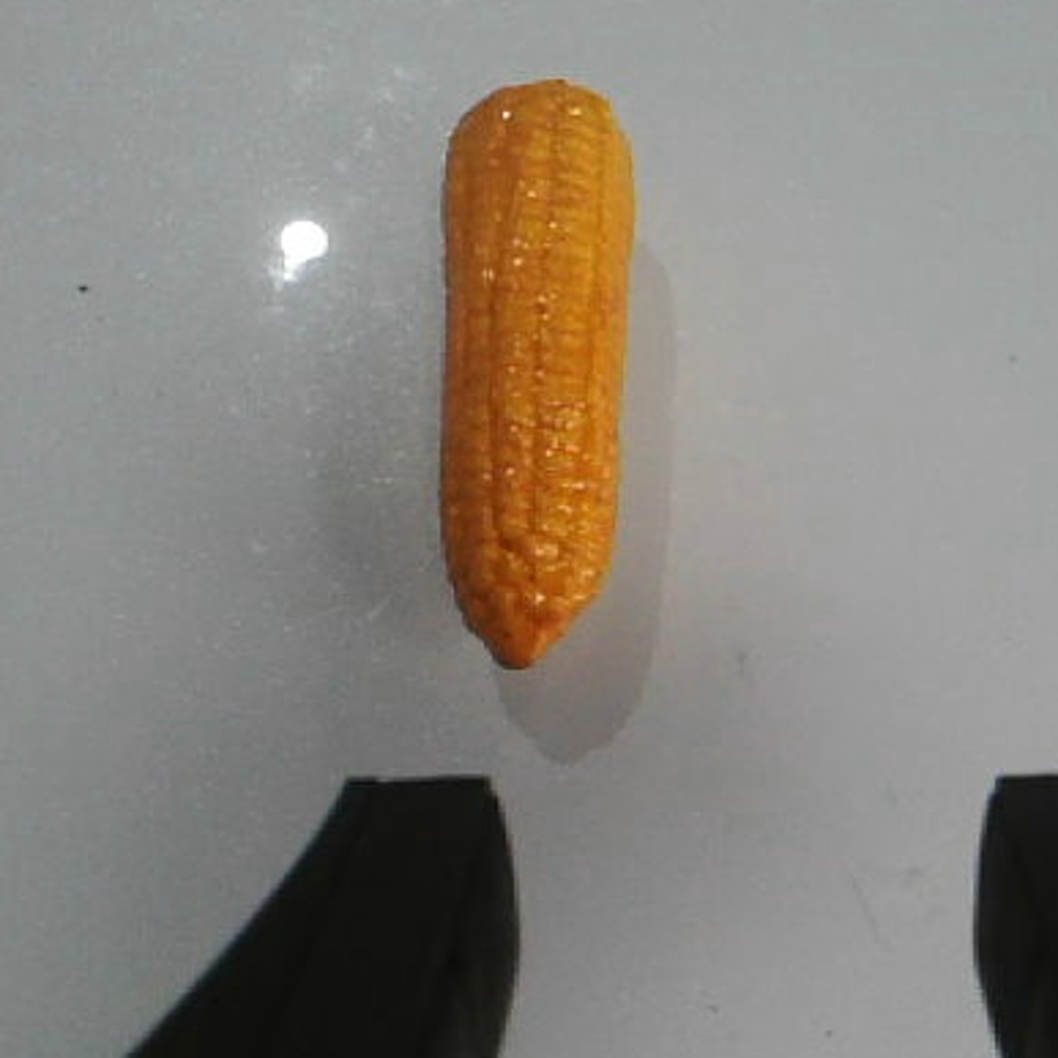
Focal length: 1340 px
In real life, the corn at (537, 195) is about thirteen centimetres long.
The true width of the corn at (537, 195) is four centimetres.
